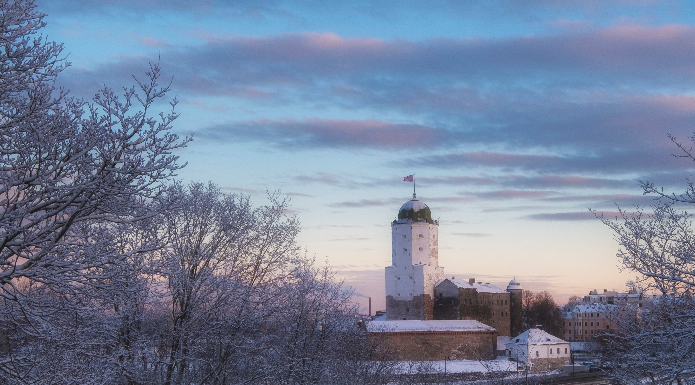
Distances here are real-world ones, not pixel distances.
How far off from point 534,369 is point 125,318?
5371 cm

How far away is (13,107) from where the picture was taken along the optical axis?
9243 mm

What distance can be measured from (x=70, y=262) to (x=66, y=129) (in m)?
1.78

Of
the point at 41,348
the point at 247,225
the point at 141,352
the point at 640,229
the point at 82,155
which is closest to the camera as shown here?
the point at 82,155

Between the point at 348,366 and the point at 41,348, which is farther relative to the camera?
the point at 348,366

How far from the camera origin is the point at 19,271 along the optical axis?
843cm

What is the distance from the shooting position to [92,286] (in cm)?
947

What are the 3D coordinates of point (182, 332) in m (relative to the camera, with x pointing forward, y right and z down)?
(19.73, -4.75, 4.09)

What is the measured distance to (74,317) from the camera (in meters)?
12.5

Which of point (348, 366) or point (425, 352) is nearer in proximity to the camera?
point (348, 366)

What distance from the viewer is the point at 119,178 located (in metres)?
9.17

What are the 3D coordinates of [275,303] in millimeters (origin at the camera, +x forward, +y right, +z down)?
(23248, -2455, 3880)

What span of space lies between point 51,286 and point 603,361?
742 inches

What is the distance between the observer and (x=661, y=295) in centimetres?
1161

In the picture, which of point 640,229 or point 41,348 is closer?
point 640,229

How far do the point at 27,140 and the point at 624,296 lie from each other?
48.7 ft

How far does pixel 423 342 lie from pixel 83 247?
6428 cm

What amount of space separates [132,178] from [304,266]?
17.3 metres

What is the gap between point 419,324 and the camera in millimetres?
73627

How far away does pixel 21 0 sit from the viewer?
942 centimetres

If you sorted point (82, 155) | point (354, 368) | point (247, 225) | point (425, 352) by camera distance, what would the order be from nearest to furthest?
point (82, 155)
point (247, 225)
point (354, 368)
point (425, 352)

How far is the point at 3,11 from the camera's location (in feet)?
30.5

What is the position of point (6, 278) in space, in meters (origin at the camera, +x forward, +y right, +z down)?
(8.16, -3.97, 1.01)
